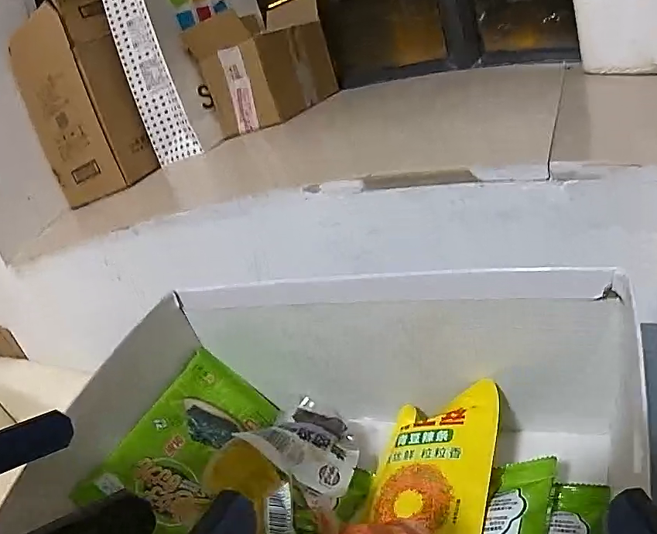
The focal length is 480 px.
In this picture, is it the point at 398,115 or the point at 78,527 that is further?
the point at 398,115

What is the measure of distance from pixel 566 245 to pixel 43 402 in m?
0.920

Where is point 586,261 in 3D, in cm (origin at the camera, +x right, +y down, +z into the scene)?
(18.5, -1.0, 31.0)

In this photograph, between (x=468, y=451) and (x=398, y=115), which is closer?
(x=468, y=451)

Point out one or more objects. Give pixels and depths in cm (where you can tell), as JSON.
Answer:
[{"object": "yellow pouch", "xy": [444, 464], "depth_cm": 22.3}, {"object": "dotted paper bag", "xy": [165, 31], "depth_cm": 69.7}, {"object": "white foam box", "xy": [634, 15], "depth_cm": 46.5}, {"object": "pale stone window ledge", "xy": [436, 139]}]

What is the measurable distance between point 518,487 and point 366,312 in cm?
12.2

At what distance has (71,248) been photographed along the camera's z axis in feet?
2.031

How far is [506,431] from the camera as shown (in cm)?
26.1

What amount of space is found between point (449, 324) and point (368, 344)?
52 mm

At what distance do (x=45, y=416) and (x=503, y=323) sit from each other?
0.233 m

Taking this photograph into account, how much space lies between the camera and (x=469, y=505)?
197 mm

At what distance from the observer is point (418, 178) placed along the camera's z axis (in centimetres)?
34.5

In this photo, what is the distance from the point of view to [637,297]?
0.299 metres

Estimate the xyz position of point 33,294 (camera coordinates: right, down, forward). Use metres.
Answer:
(-0.552, 0.019, 0.764)

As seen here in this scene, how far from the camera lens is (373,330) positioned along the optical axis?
0.262m

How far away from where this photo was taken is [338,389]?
0.301m

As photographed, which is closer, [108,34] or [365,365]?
[365,365]

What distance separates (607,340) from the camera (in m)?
0.200
